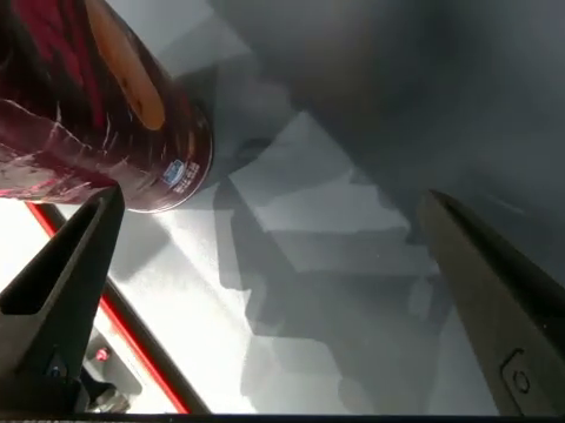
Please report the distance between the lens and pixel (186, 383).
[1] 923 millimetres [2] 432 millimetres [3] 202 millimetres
3

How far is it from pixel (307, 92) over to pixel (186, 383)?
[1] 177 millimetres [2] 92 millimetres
1

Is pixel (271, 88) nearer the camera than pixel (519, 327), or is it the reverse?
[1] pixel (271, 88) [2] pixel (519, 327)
2

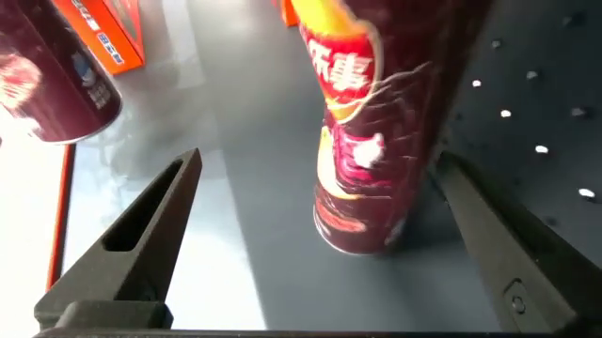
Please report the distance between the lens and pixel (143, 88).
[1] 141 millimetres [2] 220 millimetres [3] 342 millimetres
3

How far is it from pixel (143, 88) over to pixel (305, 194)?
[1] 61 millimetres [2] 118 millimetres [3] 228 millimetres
3

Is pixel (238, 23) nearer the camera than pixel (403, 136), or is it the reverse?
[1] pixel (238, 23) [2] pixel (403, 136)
2

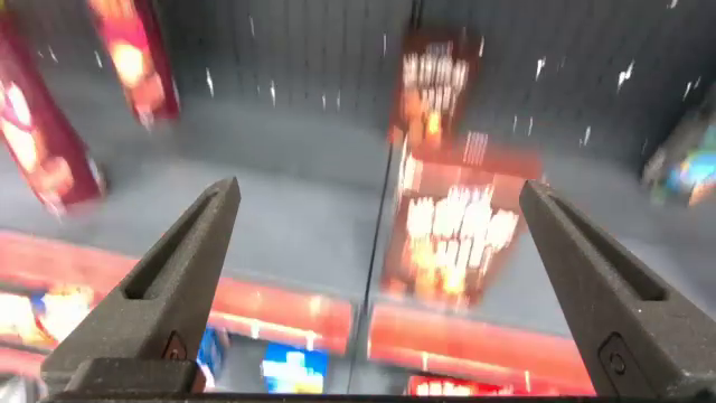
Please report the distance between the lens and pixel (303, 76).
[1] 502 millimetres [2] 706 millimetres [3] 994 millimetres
1

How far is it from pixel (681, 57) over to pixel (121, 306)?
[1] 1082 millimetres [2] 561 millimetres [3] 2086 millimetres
2

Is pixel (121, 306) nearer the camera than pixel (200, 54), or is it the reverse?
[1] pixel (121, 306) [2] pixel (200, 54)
1

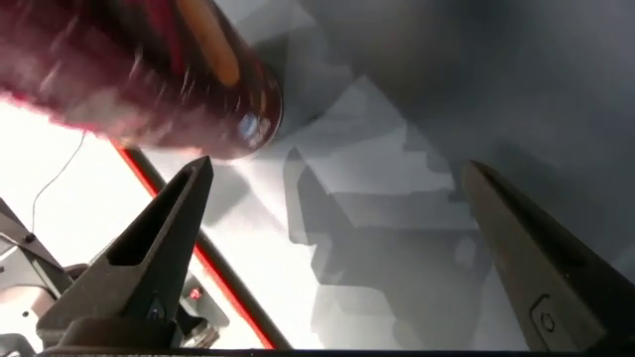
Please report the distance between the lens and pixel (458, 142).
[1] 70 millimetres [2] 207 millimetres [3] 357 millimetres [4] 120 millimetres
2

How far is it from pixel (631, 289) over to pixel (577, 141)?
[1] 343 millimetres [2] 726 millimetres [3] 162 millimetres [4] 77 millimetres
3

